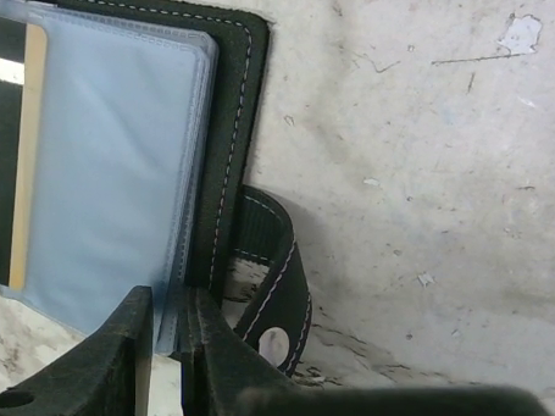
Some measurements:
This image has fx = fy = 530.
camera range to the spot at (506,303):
5.4 inches
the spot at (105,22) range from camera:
5.1 inches
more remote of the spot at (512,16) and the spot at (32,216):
the spot at (32,216)
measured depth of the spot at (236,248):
5.8 inches
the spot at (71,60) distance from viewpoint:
5.2 inches
